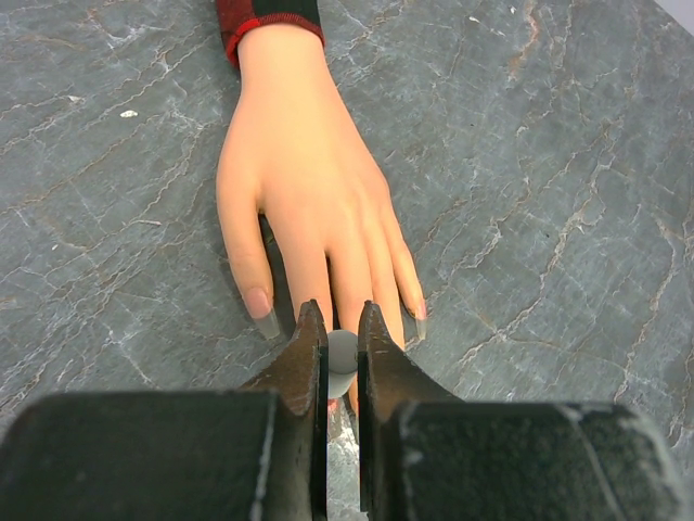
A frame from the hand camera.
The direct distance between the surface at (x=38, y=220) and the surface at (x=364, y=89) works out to 19.4 centimeters.
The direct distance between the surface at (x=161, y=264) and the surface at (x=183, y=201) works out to 3.5 centimeters.
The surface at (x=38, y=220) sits 19.0 centimeters from the camera.
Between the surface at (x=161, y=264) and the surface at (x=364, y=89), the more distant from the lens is the surface at (x=364, y=89).
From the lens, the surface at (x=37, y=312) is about 17.5 centimeters away.
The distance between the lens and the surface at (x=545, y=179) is 28.3 centimeters.
